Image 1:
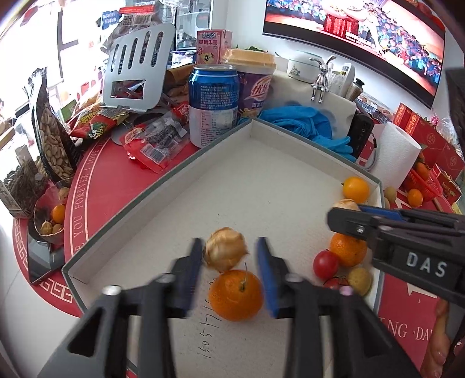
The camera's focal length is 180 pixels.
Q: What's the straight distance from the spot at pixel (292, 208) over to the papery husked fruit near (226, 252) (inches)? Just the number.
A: 4.1
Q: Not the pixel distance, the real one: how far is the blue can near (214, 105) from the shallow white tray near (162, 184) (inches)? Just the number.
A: 4.3
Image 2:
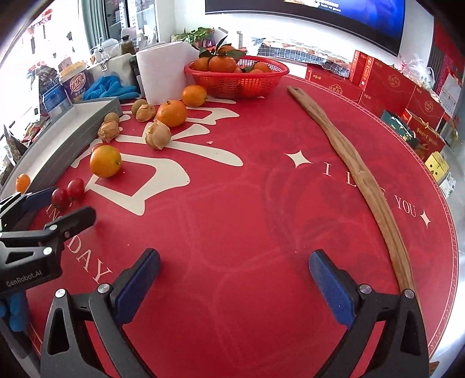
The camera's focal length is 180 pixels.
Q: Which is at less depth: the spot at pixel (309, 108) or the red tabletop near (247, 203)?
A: red tabletop near (247, 203)
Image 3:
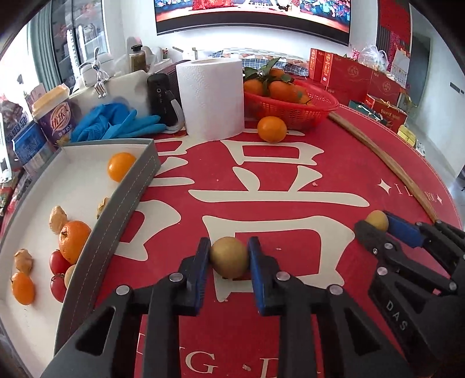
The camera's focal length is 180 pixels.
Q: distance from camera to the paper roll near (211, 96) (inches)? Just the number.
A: 6.8
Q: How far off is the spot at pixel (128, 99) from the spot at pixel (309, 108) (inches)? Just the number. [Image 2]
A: 12.8
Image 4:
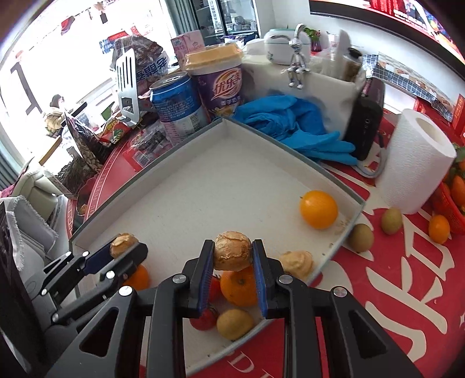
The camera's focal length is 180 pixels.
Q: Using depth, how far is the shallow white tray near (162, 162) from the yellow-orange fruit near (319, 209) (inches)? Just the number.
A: 7.1
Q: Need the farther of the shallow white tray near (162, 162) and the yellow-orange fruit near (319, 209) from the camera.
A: shallow white tray
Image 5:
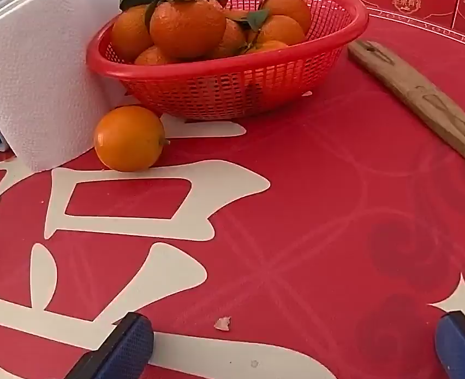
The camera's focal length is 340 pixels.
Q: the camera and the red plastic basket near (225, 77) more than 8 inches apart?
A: No
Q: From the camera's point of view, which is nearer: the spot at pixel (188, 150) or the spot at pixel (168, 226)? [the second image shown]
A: spot at pixel (168, 226)
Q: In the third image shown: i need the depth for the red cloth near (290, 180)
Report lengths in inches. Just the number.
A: 6.7
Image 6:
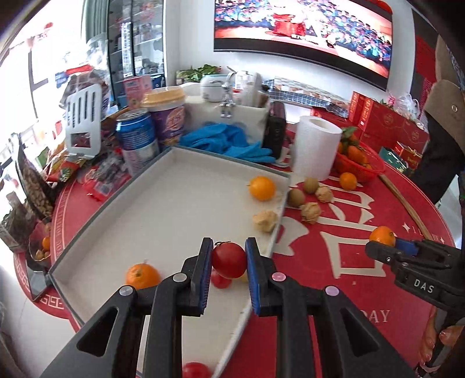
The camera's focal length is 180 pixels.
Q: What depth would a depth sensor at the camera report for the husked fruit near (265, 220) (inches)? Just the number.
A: 7.9
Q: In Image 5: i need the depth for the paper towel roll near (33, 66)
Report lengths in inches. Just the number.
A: 5.8
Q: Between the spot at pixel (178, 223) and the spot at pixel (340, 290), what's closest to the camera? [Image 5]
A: spot at pixel (340, 290)
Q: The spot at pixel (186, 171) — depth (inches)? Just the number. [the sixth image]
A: 11.7
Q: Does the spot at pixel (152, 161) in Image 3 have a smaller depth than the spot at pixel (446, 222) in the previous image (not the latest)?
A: No
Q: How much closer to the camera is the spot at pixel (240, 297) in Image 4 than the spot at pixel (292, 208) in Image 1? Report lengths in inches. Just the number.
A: 3.1
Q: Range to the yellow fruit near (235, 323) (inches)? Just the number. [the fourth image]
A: 3.9
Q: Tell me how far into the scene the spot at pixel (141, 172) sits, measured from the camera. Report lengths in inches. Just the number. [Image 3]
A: 5.9
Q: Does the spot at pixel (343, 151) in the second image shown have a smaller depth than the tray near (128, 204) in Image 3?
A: No
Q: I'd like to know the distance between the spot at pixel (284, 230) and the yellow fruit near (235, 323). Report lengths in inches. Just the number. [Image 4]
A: 3.5
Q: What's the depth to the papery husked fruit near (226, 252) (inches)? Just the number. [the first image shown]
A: 4.1
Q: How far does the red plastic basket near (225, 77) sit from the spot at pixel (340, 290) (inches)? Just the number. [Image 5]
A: 4.0
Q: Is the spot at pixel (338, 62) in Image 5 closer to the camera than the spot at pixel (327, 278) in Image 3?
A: No
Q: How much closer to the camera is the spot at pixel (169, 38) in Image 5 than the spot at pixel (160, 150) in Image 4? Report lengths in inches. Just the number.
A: 3.9
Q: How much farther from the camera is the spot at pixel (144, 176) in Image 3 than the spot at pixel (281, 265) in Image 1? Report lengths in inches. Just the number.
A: 2.8
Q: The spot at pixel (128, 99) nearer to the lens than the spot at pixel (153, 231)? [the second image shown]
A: No
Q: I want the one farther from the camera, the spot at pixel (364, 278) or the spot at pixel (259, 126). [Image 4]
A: spot at pixel (259, 126)
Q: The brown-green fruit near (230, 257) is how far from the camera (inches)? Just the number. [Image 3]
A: 4.0
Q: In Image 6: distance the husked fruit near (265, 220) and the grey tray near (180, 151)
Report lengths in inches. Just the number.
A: 7.5
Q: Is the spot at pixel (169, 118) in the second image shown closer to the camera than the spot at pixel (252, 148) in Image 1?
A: Yes
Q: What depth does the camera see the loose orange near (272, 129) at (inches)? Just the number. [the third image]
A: 7.5
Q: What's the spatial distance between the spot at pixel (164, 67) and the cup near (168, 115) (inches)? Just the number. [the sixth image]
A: 71.2
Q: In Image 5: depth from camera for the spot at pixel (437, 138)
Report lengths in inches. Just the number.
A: 6.3
